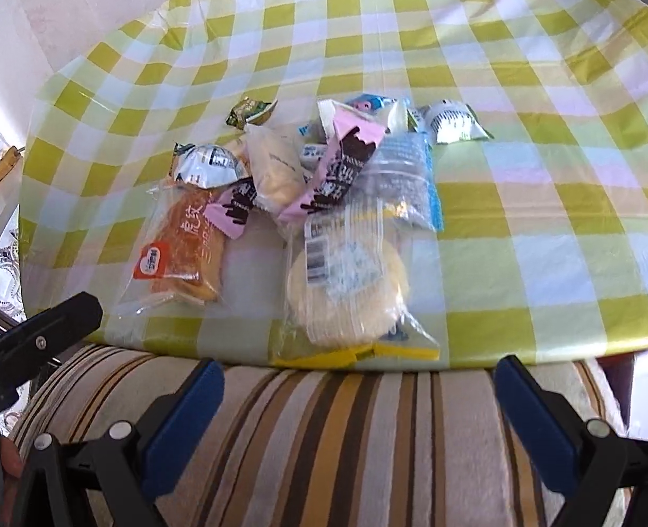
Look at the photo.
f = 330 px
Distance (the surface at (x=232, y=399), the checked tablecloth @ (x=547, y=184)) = 285 mm
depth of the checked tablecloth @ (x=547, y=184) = 224 mm
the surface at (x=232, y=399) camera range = 166 mm
